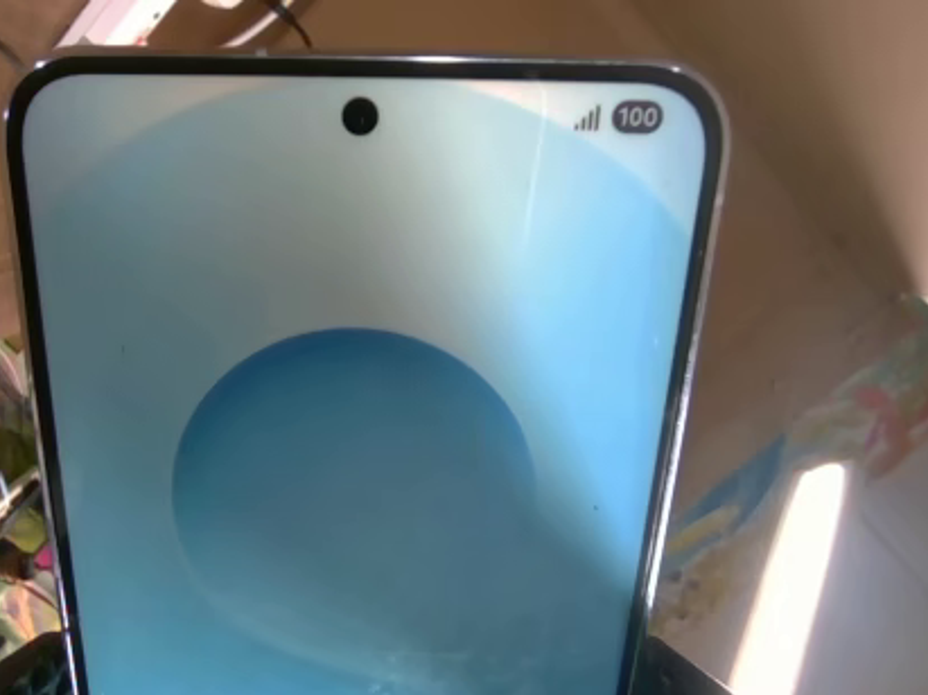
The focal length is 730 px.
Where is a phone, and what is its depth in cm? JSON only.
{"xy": [362, 251], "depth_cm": 7.3}
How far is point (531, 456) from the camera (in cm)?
7.9
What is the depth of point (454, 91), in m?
0.069
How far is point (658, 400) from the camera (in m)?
0.077
